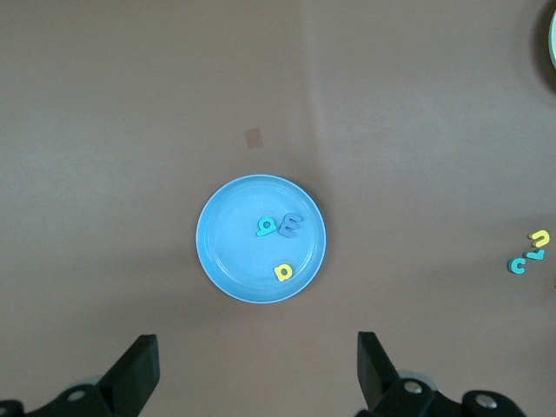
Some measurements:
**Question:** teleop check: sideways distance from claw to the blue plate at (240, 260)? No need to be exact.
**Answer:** 2 in to the left or so.

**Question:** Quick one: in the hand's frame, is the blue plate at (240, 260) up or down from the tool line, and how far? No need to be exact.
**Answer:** Go 2 in down.

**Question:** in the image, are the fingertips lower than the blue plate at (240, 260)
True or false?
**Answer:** True.

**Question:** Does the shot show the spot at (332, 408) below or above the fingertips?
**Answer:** In the shot, the spot at (332, 408) is below the fingertips.

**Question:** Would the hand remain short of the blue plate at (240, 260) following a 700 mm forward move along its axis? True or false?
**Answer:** false

